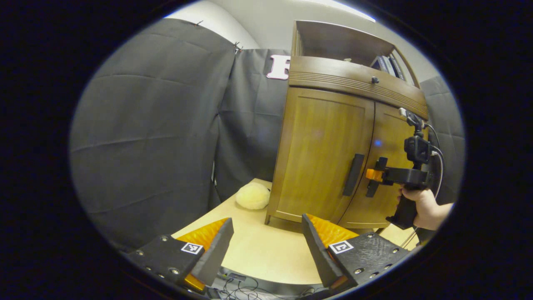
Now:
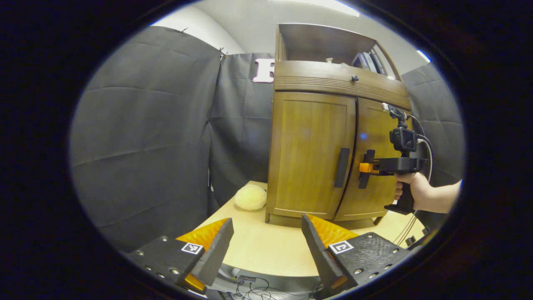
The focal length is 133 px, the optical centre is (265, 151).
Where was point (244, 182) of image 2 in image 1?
[248, 179]
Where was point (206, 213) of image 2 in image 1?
[206, 207]
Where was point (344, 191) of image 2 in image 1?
[351, 200]
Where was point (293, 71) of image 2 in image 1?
[310, 67]
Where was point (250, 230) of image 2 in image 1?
[248, 231]
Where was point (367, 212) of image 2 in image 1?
[370, 222]
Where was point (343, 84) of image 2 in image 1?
[362, 85]
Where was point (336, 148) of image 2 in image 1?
[349, 153]
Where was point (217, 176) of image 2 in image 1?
[222, 170]
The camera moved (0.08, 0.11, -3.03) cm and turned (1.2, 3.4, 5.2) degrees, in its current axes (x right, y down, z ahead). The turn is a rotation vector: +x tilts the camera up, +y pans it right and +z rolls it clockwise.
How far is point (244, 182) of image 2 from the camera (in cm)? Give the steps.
Match in image 1: (248, 179)
Lens distortion: too large to triangulate
Depth by eye ≈ 109.8 cm
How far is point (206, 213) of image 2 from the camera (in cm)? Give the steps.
Match in image 1: (206, 207)
Lens distortion: too large to triangulate
Depth by eye ≈ 98.1 cm
